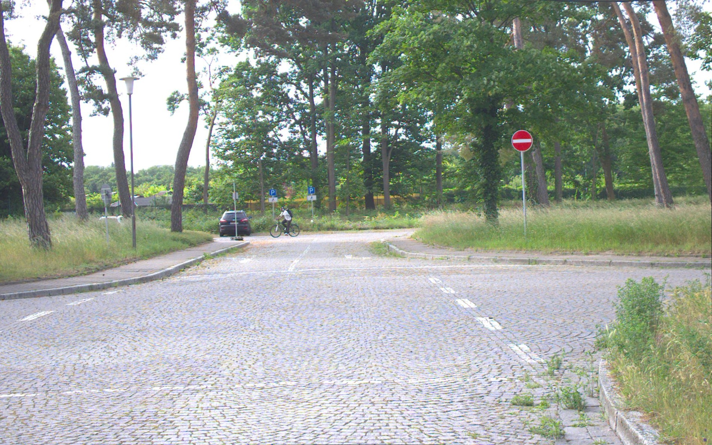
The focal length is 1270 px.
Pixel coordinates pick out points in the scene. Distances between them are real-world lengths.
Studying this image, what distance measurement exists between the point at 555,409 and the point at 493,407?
0.49 m

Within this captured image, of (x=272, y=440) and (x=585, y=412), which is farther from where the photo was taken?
(x=585, y=412)

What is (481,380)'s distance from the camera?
10.6m

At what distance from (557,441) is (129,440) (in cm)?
277

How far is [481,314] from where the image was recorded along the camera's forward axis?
16670mm

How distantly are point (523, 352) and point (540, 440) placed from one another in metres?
4.21

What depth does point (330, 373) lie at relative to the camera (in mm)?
11245

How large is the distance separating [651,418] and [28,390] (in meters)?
5.42

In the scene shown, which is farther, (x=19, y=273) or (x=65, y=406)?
(x=19, y=273)

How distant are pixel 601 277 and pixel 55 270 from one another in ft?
40.9

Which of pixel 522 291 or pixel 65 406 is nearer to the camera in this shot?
pixel 65 406

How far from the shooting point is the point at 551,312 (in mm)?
16839

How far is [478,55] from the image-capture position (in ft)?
119

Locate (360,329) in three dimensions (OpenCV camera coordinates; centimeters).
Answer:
(8, 131, 1515)

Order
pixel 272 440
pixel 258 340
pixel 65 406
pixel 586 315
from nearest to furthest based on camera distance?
1. pixel 272 440
2. pixel 65 406
3. pixel 258 340
4. pixel 586 315

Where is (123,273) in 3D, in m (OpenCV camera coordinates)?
(-5.50, 1.32, 30.34)

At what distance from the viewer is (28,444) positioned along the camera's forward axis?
830cm

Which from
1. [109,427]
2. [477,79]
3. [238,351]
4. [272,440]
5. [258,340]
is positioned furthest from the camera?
[477,79]

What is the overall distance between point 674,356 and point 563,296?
1025 centimetres

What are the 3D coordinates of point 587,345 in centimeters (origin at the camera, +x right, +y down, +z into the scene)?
(239, 130, 1302)

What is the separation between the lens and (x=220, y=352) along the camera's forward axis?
1322 centimetres

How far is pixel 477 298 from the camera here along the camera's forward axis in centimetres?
1935

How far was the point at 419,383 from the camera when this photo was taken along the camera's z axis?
416 inches
